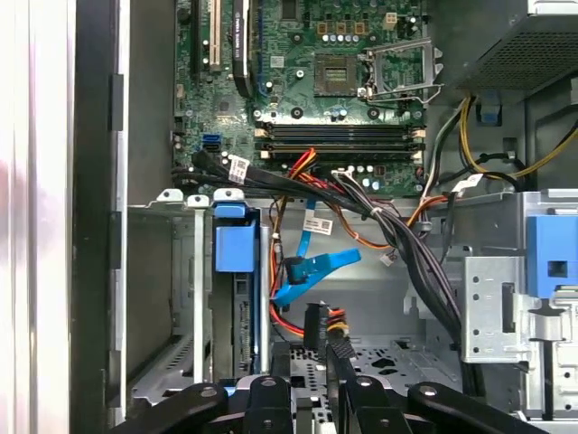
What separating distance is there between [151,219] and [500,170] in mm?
335

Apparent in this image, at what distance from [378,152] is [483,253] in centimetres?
12.6

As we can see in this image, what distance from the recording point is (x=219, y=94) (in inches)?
13.73

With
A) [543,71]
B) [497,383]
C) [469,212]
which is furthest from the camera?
[543,71]

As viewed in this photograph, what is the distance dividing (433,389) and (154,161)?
0.256m

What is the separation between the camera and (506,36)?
0.233 m

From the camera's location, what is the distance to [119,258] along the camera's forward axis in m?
0.196

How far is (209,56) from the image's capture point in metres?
0.342

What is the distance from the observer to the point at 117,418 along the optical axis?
0.193 m

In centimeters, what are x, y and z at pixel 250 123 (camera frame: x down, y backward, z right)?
(-9.5, -34.8, -3.5)

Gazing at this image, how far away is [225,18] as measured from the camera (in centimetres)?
34.7

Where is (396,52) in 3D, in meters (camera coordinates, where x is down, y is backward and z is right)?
(-0.165, -0.349, 0.107)

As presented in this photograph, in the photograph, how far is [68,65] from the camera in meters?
0.191

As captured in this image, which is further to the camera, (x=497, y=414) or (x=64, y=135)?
(x=64, y=135)

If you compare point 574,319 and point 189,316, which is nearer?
point 574,319

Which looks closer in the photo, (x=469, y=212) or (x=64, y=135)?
(x=64, y=135)

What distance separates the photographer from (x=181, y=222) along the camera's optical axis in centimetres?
36.0

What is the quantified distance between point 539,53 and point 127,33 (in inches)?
10.93

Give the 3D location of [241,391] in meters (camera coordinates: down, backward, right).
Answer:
(0.054, -0.112, -0.014)

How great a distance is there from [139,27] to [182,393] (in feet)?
0.806

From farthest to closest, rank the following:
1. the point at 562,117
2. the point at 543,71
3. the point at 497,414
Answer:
the point at 562,117
the point at 543,71
the point at 497,414

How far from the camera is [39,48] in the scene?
0.613 feet

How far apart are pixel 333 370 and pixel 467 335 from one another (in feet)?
0.356
